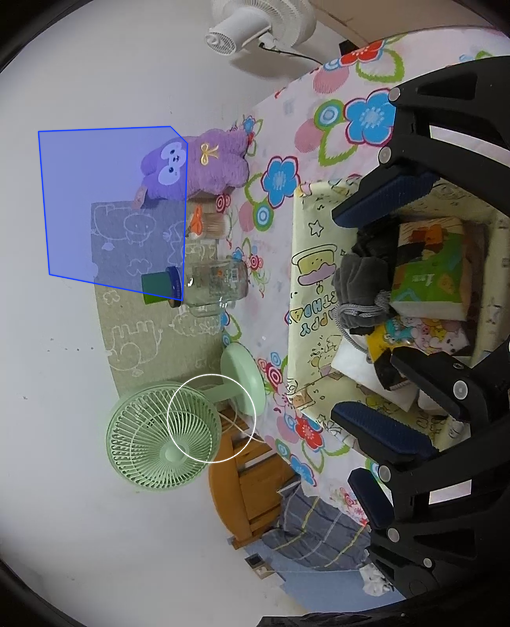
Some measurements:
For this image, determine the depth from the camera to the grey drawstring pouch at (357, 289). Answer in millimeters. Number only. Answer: 163
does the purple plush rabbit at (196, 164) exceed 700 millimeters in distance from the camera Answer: nope
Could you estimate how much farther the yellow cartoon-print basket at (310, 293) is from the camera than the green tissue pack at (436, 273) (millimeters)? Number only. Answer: 73
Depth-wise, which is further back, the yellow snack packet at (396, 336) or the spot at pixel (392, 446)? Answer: yellow snack packet at (396, 336)
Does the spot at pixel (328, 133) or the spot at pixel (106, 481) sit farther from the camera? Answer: spot at pixel (106, 481)
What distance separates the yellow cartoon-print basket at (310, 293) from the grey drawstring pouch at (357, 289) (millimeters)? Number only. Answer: 44
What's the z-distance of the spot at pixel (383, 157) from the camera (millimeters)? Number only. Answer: 65
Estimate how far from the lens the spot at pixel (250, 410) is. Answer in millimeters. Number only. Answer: 496
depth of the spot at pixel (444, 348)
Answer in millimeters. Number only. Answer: 130
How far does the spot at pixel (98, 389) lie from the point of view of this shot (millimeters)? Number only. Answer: 430
